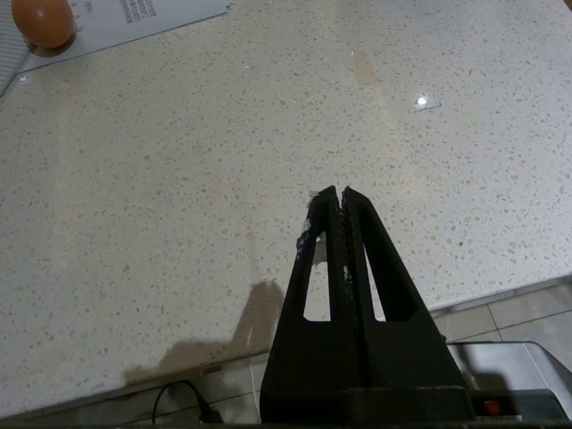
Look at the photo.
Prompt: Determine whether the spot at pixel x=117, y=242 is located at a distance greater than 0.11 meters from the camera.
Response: yes

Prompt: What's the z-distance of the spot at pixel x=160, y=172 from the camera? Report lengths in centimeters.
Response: around 30.0 centimeters

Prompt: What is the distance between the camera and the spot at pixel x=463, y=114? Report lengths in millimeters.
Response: around 306 millimeters

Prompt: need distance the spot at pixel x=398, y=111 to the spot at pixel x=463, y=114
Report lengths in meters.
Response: around 0.052 meters

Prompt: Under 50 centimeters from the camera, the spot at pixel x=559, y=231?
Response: yes

